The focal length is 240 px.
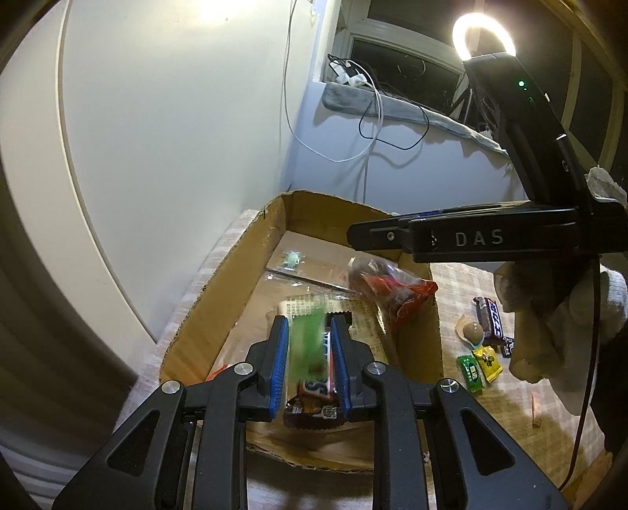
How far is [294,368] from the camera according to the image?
12.0cm

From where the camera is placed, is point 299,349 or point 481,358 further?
point 481,358

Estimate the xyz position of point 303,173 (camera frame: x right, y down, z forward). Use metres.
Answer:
(-0.019, -0.269, 0.709)

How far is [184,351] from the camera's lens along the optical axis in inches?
5.35

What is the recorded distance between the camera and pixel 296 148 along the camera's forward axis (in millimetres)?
634

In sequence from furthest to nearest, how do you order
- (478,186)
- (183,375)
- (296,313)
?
(478,186) → (296,313) → (183,375)

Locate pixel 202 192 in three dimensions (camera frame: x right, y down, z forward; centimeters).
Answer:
(-11.4, -7.4, 23.2)

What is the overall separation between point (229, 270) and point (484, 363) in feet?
0.936

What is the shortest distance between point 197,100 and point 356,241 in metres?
0.184

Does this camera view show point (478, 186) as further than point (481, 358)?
Yes

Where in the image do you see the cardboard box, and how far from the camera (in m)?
[220, 310], 0.181 m

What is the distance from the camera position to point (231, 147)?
0.266 m

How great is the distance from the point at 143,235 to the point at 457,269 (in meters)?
0.398

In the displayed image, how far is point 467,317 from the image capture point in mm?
257

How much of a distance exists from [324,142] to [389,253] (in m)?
0.469

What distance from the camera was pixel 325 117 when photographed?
1.908 feet

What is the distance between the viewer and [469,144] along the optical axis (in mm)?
528

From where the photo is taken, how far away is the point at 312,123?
60.0 cm

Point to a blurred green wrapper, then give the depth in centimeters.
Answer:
(308, 337), 11.8 centimeters
